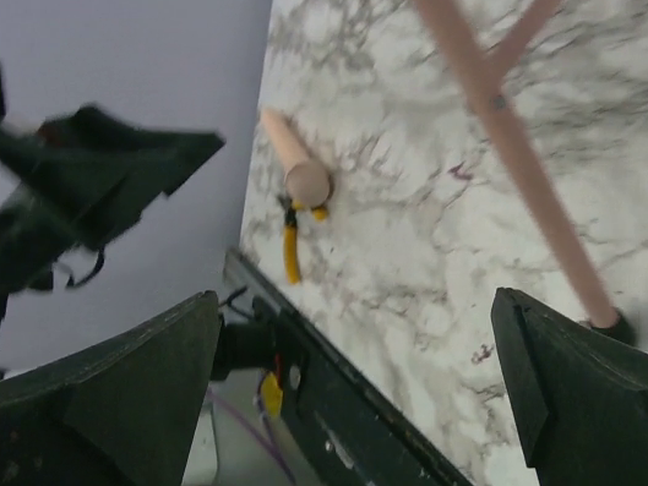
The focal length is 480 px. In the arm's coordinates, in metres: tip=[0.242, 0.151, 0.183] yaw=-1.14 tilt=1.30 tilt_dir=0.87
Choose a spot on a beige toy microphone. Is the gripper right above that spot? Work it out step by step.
Beige toy microphone: at (306, 179)
Spot straight below the gripper: (615, 305)
Gap right in the picture ~ -0.334 m
Gap up in the picture ~ 0.151 m
Picture right, in the arm's axes = (cos(yaw), sin(yaw)) = (cos(-1.14), sin(-1.14)) = (0.418, -0.909)
Picture up, in the arm's axes = (-sin(yaw), cos(yaw)) = (0.909, 0.418)
Move = gap right * picture right + gap up * picture up = -0.334 * (0.418, -0.909) + 0.151 * (0.909, 0.418) = (-0.002, 0.367) m
Goal = tip + move = (0.242, 0.151) + (-0.002, 0.367) = (0.240, 0.518) m
Distance to move = sqrt((-0.002)**2 + 0.367**2) = 0.367 m
Lined up (within 0.02 m)? 0.367 >= 0.02, so no
